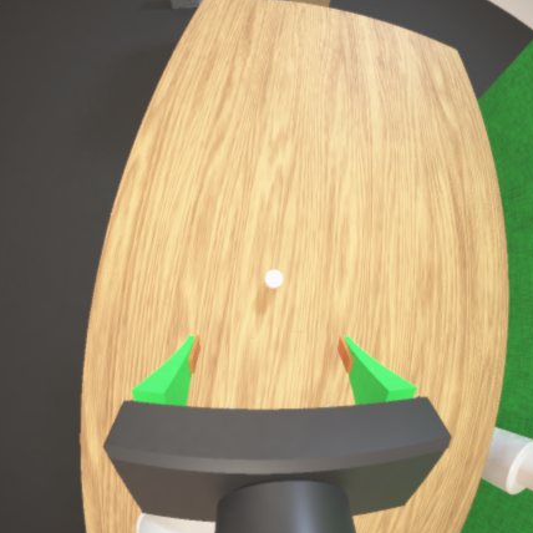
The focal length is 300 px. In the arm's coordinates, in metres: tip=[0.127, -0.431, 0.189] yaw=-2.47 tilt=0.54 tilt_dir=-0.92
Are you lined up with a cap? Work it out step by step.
Cap: pixel (273, 279)
Spot straight below the gripper: (261, 335)
Offset right in the picture ≈ 0.010 m
Offset up in the picture ≈ 0.055 m
Picture right, in the arm's axes = (cos(yaw), sin(yaw)) = (cos(-2.47), sin(-2.47)) = (-0.783, -0.622)
Picture up, in the arm's axes = (-sin(yaw), cos(yaw)) = (0.622, -0.783)
Move = offset right · picture right + offset up · picture up = 0.010 · (-0.783, -0.622) + 0.055 · (0.622, -0.783) = (0.026, -0.049) m
Goal = tip + move = (0.127, -0.431) + (0.026, -0.049) = (0.153, -0.480) m
Distance to move = √(0.026² + (-0.049)²) = 0.055 m
Lined up (within 0.02 m)? 0.055 ≥ 0.02, so no
